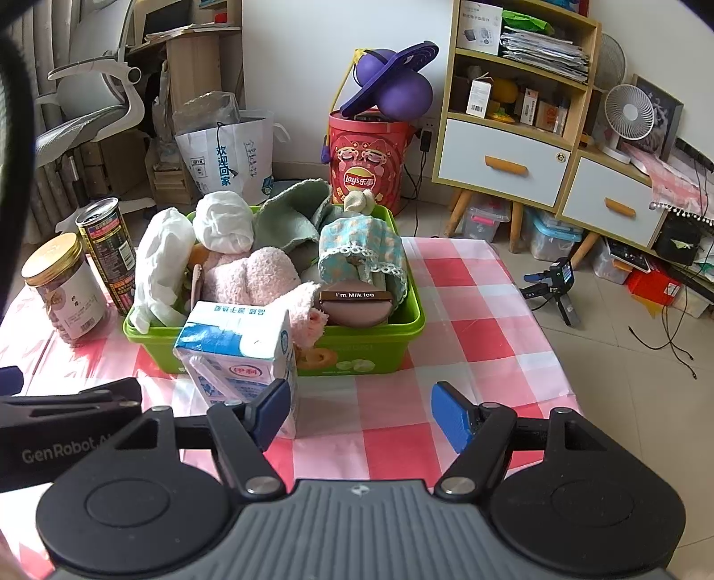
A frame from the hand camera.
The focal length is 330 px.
Query: Next: the point at (515, 174) or the grey-green towel, which is closer to the camera? Reply in plain English.
Result: That's the grey-green towel.
Query: Depth-wise, which is further back, the point at (120, 151) or the point at (124, 242)? Reply in plain English.
Result: The more distant is the point at (120, 151).
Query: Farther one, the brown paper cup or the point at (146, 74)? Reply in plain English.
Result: The camera can't see the brown paper cup from here.
